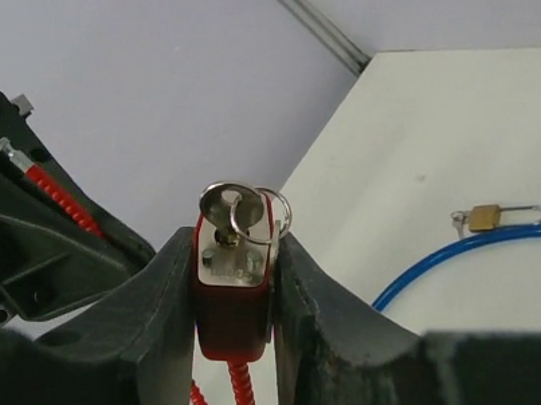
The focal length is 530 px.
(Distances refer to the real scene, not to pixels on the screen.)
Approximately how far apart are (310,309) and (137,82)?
0.81 meters

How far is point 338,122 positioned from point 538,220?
1.413 feet

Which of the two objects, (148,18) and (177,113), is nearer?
(148,18)

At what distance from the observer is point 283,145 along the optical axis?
97.5cm

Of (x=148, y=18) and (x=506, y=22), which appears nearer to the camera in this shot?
(x=506, y=22)

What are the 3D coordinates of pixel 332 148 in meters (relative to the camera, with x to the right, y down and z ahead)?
(0.100, -0.090, 0.866)

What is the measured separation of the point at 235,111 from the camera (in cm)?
92.0

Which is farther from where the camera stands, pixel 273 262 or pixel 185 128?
pixel 185 128

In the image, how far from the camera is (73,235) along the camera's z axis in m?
0.21

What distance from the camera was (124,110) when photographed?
83.9 cm

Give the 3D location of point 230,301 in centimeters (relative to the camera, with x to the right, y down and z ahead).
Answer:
(-0.9, 2.3, 12.3)

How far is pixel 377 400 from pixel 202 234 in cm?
8.3

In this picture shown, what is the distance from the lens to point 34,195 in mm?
224

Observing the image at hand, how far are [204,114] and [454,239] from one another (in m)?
0.48

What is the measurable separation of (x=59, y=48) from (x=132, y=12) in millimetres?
127

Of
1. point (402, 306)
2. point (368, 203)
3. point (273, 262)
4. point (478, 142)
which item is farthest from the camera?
point (368, 203)

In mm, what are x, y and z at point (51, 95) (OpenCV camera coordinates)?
(-339, -165, 786)

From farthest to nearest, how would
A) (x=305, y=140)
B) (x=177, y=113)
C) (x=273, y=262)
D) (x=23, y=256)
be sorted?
(x=305, y=140)
(x=177, y=113)
(x=23, y=256)
(x=273, y=262)

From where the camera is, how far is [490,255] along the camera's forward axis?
1.760 ft

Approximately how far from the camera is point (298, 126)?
0.98 m

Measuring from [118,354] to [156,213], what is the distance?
86.2 centimetres

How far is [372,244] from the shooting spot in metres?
0.67

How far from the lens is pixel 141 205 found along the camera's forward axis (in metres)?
0.89
